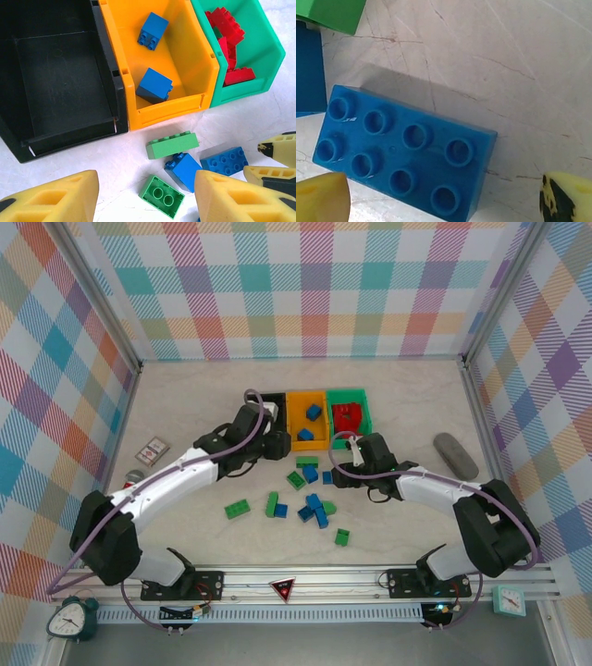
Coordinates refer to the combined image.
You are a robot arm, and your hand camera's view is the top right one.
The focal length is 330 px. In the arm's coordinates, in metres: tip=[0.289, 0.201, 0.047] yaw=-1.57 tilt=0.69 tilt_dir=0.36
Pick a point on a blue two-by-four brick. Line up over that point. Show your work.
Blue two-by-four brick: at (405, 151)
Spot straight below the gripper: (456, 180)
Offset right in the image: about -0.018 m
Offset up in the image: about 0.009 m
Image right, in the arm's axes = (cos(yaw), sin(yaw)) = (cos(-1.57), sin(-1.57)) = (0.001, -1.000)
Image up, in the arm's axes = (-sin(yaw), cos(yaw)) = (1.000, 0.001)
Move = offset right * image right + offset up * image up = -0.018 * (0.001, -1.000) + 0.009 * (1.000, 0.001) = (0.009, 0.018) m
Goal = tip + move = (0.289, 0.201) + (0.009, 0.018) = (0.298, 0.219) m
Distance to move = sqrt(0.009^2 + 0.018^2) = 0.02012 m
Already lined up (within 0.02 m)? 0.02012 >= 0.02, so no
